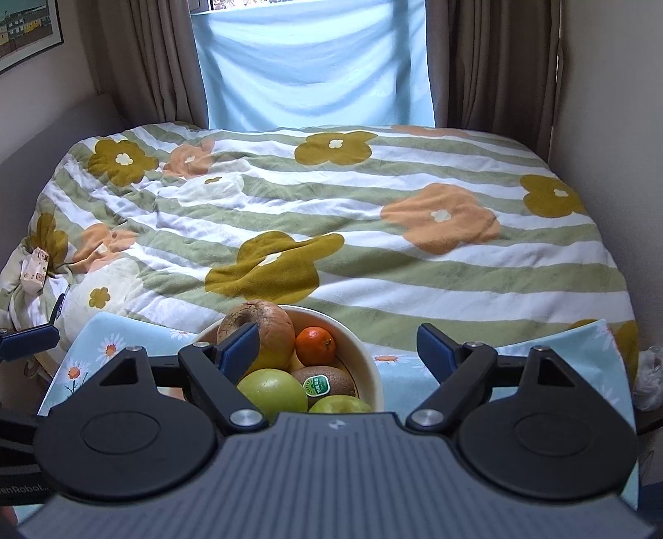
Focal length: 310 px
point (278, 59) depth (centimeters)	121.5
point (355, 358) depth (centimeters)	26.1
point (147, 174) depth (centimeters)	100.7
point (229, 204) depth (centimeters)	84.7
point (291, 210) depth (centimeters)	79.5
